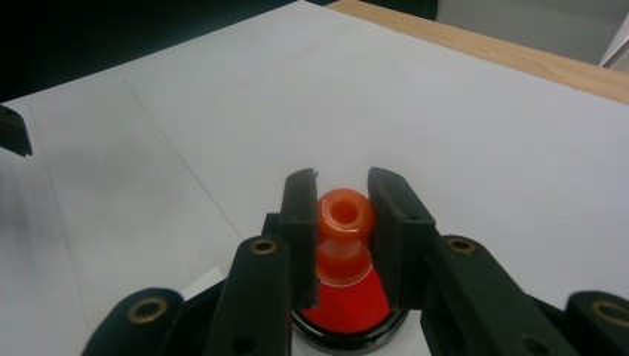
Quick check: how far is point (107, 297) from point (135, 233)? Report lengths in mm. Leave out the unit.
44
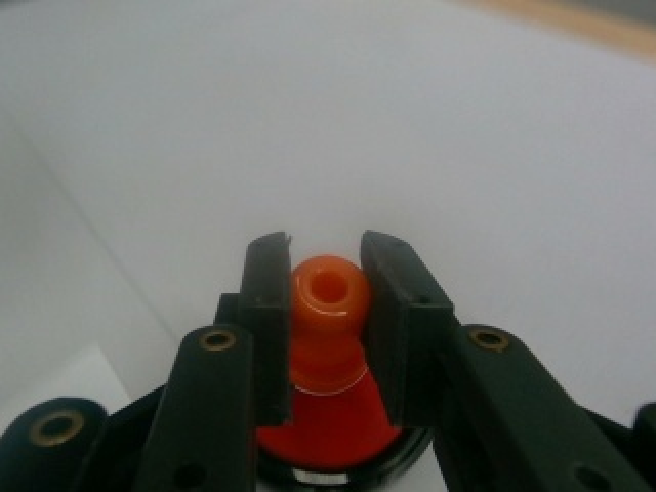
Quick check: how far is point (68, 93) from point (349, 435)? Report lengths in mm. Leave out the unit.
237
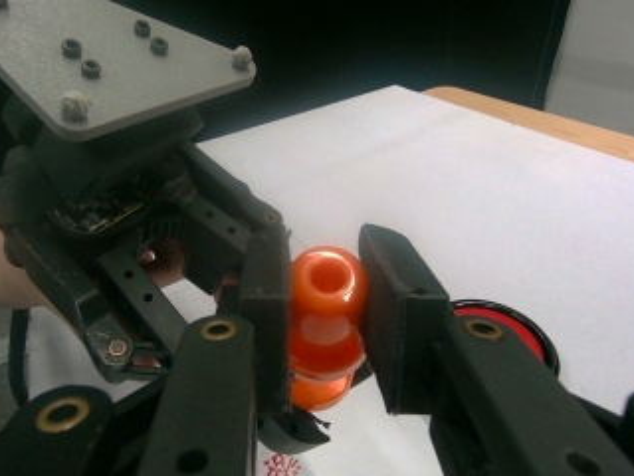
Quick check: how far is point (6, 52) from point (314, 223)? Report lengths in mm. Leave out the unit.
279
